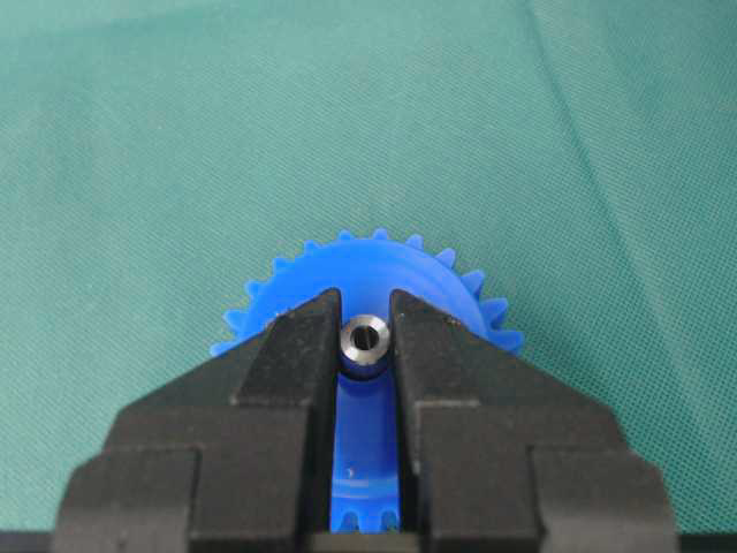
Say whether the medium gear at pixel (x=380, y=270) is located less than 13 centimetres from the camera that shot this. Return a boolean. false
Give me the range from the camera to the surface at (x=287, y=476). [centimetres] 8.4 centimetres
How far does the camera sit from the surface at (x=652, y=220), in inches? 8.9 inches
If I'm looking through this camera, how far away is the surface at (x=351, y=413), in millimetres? 160 millimetres
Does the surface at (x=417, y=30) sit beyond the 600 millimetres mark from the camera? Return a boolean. false
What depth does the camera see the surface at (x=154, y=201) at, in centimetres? 23.9 centimetres
